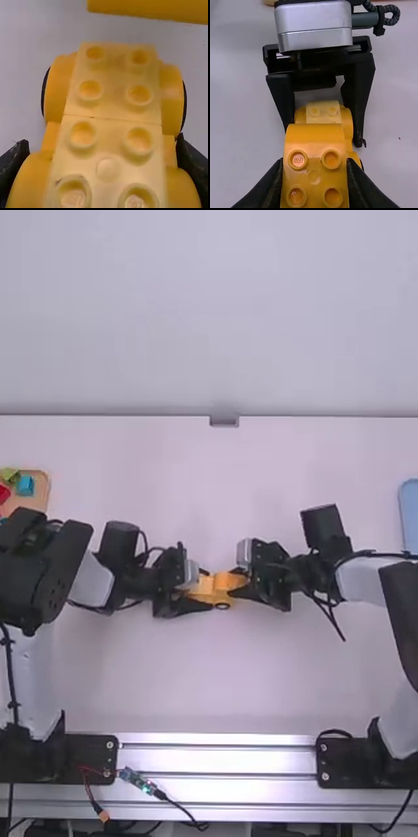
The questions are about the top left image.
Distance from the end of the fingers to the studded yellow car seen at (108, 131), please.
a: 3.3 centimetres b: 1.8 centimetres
a: 3.3 centimetres
